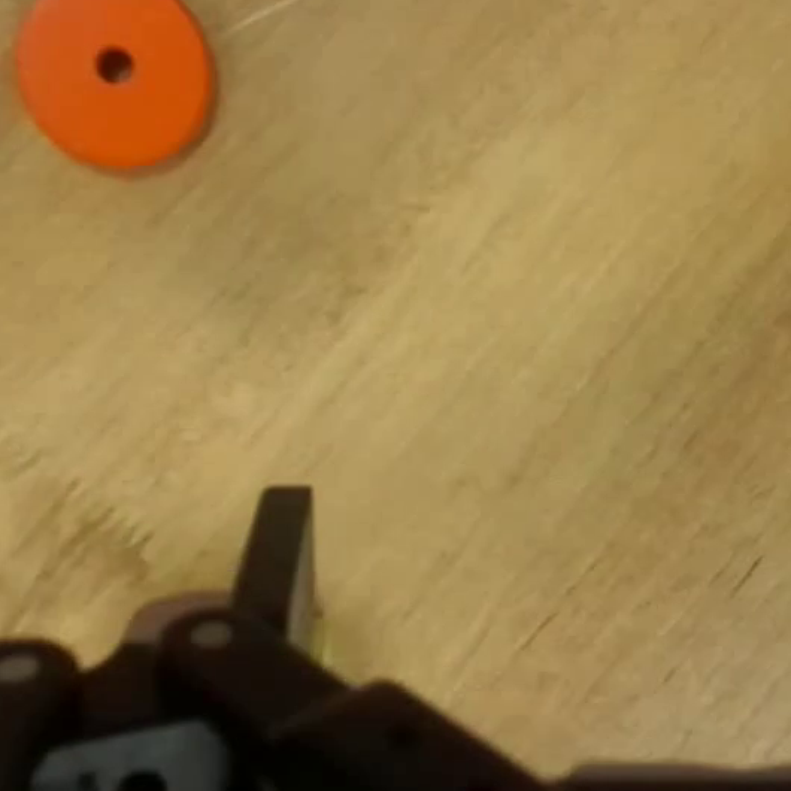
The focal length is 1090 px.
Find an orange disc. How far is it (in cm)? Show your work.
Pixel: (112, 51)
Edges: (18, 70), (212, 70)
Apparent size = 212 − 18 = 194 px
Real size ≈ 3.6 cm
Distance = focal length × real size / apparent size = 1090 × 3.6 / 194 = 20.2 cm
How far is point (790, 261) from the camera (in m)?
0.256
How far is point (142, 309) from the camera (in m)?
0.229
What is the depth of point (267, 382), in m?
0.236
